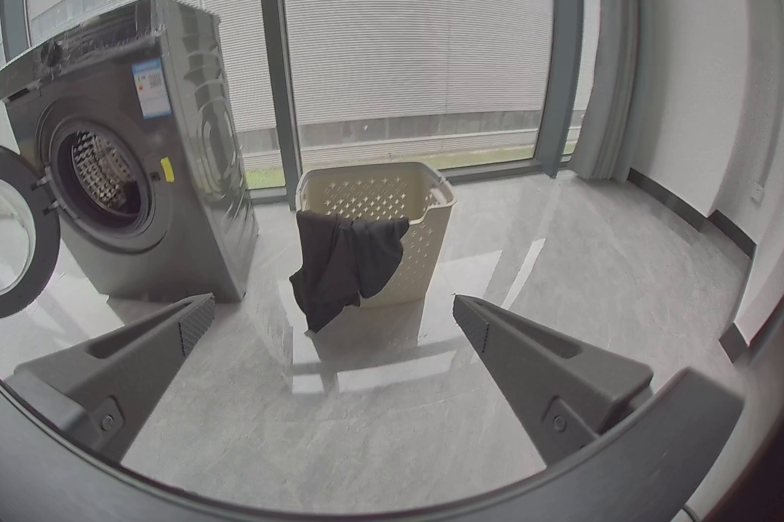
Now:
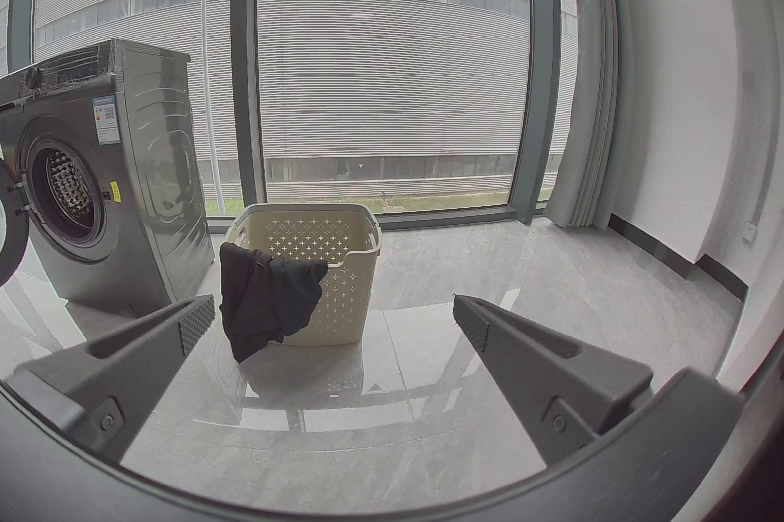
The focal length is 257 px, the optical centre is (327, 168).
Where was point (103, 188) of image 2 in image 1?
[151, 168]
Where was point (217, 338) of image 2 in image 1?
[283, 311]
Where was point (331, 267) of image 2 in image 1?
[412, 223]
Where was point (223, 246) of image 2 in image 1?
[300, 214]
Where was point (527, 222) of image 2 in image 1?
[553, 175]
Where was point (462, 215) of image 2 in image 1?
[493, 170]
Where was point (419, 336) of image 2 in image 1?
[478, 286]
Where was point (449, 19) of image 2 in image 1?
out of view
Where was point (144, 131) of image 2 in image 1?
[192, 99]
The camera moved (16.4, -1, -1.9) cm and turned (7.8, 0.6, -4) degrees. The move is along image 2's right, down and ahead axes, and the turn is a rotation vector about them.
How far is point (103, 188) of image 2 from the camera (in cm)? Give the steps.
Same point in image 1: (151, 168)
Lens distortion: too large to triangulate
Estimated depth ≈ 52.7 cm
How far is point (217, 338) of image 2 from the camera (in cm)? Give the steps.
Same point in image 1: (283, 311)
Lens distortion: too large to triangulate
Estimated depth ≈ 65.5 cm
